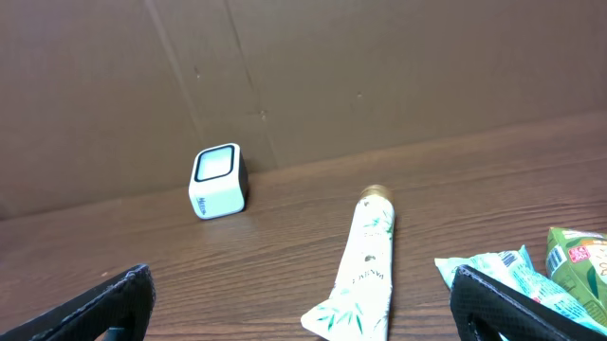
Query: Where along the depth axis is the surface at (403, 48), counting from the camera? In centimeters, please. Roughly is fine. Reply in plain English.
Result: The surface at (403, 48) has a depth from the camera of 54 centimetres.
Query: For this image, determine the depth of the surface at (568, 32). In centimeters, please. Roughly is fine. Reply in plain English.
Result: The depth of the surface at (568, 32) is 51 centimetres.
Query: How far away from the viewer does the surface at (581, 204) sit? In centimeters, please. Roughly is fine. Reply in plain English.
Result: In camera coordinates, the surface at (581, 204) has a depth of 35 centimetres.
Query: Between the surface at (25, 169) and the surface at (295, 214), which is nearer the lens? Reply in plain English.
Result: Of the surface at (295, 214) and the surface at (25, 169), the lower depth value goes to the surface at (295, 214).
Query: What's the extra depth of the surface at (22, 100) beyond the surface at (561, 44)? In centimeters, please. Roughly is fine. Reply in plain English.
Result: Measured from the camera, the surface at (22, 100) sits behind the surface at (561, 44) by 16 centimetres.
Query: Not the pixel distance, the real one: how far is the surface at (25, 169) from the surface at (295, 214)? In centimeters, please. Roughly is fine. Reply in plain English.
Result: The surface at (25, 169) and the surface at (295, 214) are 73 centimetres apart.
